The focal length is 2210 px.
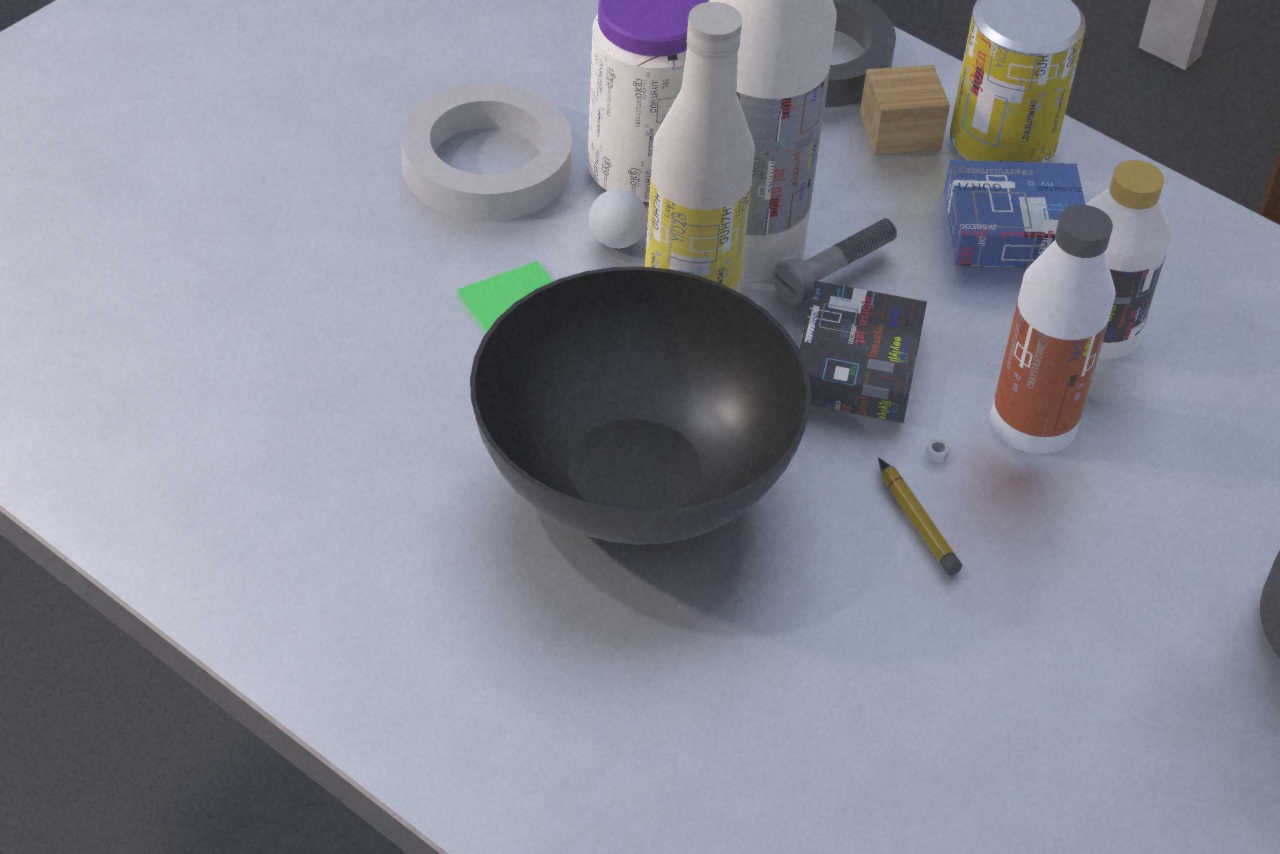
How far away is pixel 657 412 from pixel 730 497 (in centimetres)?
14.9

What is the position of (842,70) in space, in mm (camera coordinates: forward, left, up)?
(1539, -141, 248)

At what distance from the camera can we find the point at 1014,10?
57.17 inches

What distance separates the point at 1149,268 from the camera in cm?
134.0

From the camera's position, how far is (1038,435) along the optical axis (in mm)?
1324

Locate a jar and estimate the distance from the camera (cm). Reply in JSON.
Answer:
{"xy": [633, 86], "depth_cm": 139.6}

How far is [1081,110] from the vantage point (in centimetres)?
279.8

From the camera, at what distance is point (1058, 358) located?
4.184 ft

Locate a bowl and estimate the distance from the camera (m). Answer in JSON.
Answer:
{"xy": [639, 402], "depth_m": 1.339}

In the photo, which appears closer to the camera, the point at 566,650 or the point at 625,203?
the point at 566,650

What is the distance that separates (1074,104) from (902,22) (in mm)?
259

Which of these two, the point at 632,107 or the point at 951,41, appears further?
the point at 951,41

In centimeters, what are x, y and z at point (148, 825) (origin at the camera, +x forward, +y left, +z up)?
(203.2, 45.1, -36.6)

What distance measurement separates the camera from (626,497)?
4.238 feet

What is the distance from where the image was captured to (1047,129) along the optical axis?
1.483 meters

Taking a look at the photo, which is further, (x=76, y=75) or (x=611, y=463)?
(x=76, y=75)

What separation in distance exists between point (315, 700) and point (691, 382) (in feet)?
1.007

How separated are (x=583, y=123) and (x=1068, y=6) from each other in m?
0.335

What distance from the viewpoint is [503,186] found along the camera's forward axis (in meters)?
1.441
